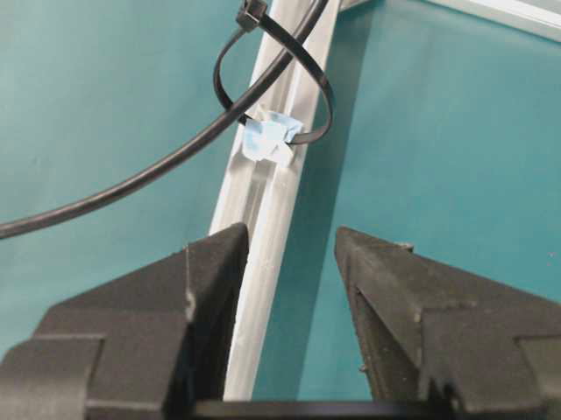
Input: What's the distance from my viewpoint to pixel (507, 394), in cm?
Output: about 6.5 centimetres
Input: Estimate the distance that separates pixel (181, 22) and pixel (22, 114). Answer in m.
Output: about 0.086 metres
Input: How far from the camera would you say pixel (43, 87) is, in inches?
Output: about 10.0 inches
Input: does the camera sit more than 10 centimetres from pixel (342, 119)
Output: yes
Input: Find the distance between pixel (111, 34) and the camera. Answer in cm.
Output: about 26.9 centimetres
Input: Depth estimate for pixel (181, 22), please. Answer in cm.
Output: about 27.7 centimetres
